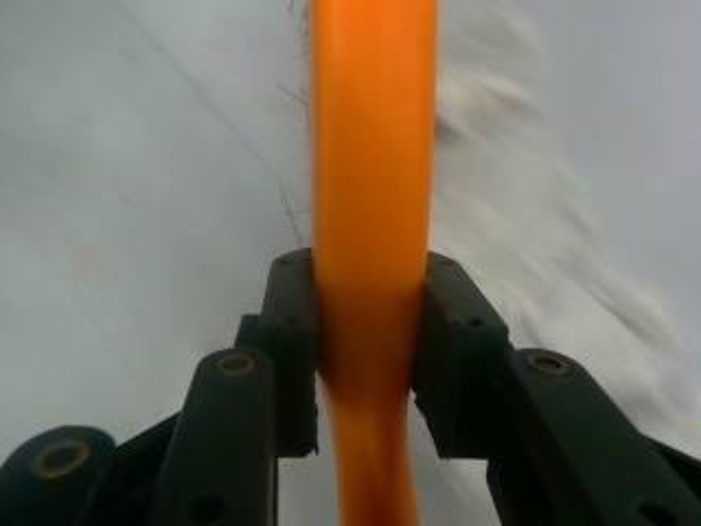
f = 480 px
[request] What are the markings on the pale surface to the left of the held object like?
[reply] There are thin dark lines, like fine hairs or scratches.
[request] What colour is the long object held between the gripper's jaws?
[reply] It is bright orange.
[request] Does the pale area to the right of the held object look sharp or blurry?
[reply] Blurry
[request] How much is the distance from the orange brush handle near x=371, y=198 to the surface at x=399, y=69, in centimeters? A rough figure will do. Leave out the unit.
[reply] 2
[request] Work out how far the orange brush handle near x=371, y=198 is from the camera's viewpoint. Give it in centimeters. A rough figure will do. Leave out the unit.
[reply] 9
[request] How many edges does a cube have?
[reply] 12 edges
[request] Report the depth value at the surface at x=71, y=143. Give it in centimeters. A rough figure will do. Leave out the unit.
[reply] 19
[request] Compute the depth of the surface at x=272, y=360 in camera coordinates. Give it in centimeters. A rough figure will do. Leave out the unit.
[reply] 8
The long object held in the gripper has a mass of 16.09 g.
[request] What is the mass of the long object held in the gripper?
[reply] 16.09 g
